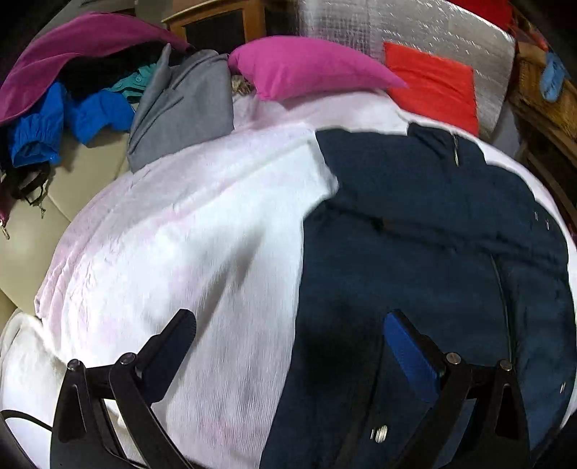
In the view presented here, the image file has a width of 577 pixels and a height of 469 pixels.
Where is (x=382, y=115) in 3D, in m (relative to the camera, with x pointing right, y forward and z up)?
(0.253, 0.478, 0.350)

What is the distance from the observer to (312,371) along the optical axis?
0.150 metres

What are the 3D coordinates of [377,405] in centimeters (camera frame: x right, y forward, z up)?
(6.7, 12.6, -11.8)

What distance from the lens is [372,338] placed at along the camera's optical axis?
162 millimetres

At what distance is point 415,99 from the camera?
572mm

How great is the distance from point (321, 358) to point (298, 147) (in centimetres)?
35.1

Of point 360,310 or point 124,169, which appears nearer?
point 360,310

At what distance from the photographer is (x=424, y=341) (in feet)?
0.240

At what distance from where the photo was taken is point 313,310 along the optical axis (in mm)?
185

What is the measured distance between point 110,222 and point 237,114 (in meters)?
0.401

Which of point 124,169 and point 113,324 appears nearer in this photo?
point 113,324

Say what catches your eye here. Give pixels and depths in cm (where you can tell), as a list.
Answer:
- white-and-pale-pink textured bedspread (188, 245): 24.5 cm
- silver quilted foil panel (396, 28)
- magenta pillow (309, 65): 35.2 cm
- dark navy padded jacket (426, 274): 19.0 cm
- orange-red cushion (432, 83): 53.8 cm

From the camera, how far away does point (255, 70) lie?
39.9 centimetres

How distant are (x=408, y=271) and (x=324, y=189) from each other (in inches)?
6.23

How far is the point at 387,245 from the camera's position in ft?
0.702

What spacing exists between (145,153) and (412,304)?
55.6 centimetres

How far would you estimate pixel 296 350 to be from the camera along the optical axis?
0.537 ft

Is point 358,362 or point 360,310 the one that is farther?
point 360,310
